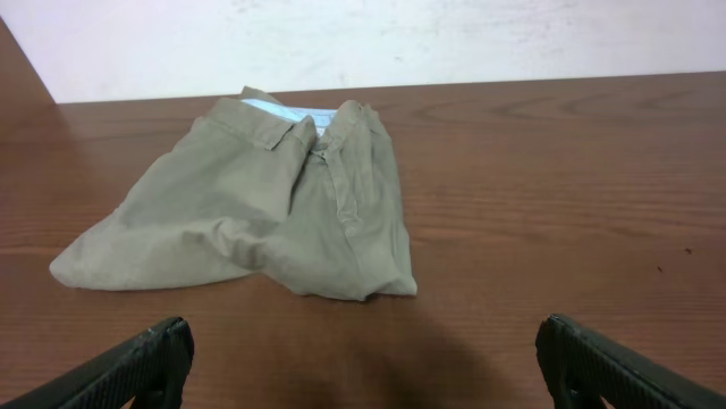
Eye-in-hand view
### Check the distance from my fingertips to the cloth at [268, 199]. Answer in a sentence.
The Euclidean distance from the gripper fingertips to the cloth at [268, 199] is 25.1 centimeters.

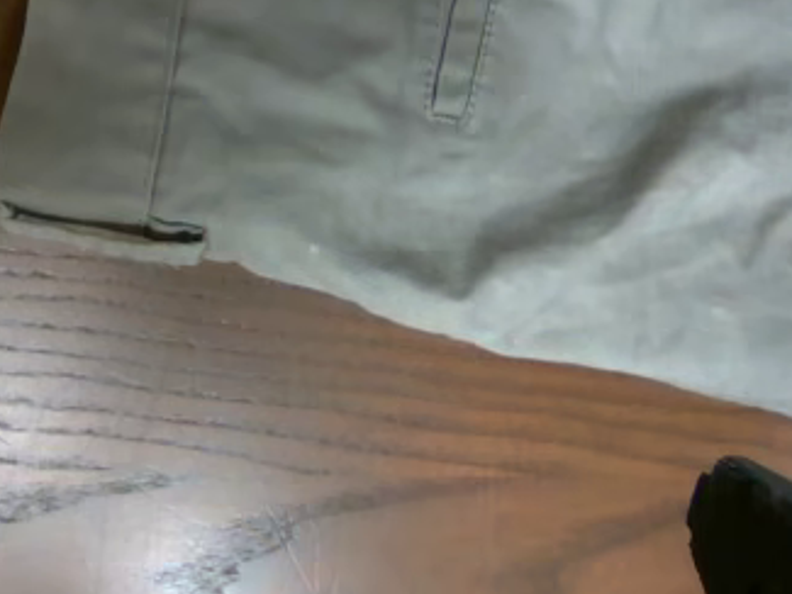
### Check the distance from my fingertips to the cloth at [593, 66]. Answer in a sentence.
The Euclidean distance from the gripper fingertips to the cloth is 17.9 centimeters.

